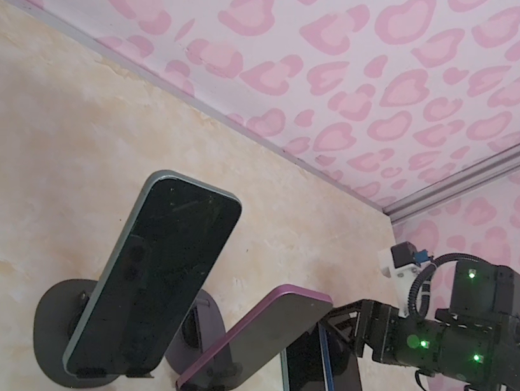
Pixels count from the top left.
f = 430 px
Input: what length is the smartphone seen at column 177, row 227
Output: Approximately 14.6 cm.
